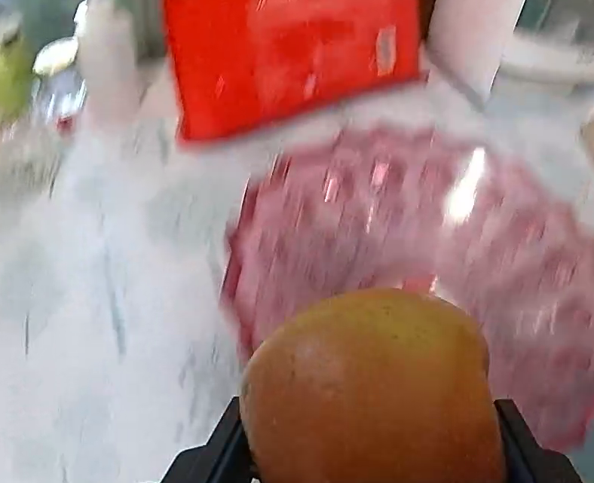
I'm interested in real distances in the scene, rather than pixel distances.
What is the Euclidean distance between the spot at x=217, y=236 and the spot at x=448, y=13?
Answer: My estimate is 15.4 inches.
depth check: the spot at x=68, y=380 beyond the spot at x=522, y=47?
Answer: no
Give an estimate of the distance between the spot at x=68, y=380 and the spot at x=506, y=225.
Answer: About 14.0 inches, straight-line.
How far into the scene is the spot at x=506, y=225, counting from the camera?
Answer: It's 13.9 inches away.
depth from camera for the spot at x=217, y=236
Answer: Depth: 14.6 inches.
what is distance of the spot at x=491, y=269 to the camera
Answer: About 13.8 inches.
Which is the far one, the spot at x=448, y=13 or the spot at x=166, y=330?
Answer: The farther one is the spot at x=448, y=13.
